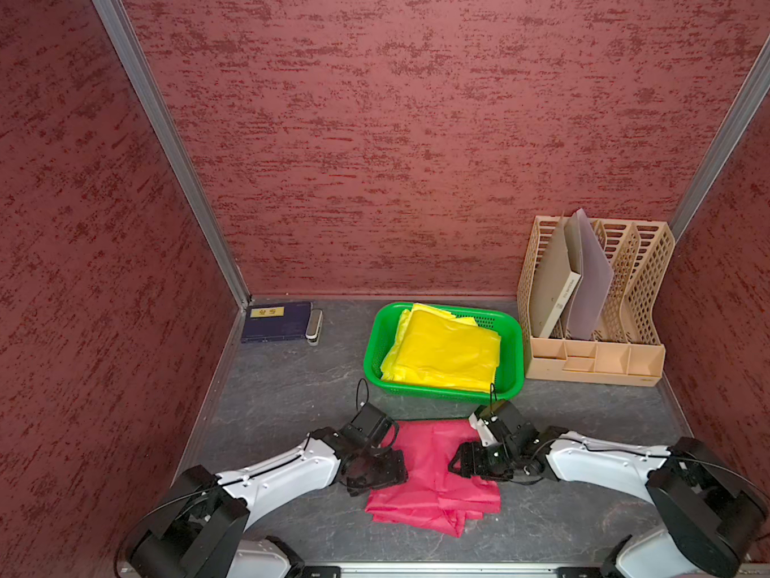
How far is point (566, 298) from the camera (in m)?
0.912
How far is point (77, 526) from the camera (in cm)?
67.1
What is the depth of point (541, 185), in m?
0.981
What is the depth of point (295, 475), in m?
0.539
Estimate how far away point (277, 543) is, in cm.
67.2
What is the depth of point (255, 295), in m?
1.256
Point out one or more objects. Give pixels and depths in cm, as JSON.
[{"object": "plain yellow folded raincoat", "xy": [433, 346], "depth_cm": 102.0}, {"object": "lilac plastic folder", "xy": [596, 278], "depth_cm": 95.0}, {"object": "dark blue book", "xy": [277, 321], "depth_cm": 115.3}, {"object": "green plastic basket", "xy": [498, 318], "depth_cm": 106.5}, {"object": "white binder folder", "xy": [549, 300], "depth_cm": 96.7}, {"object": "beige desk file organizer", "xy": [628, 349], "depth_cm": 101.0}]
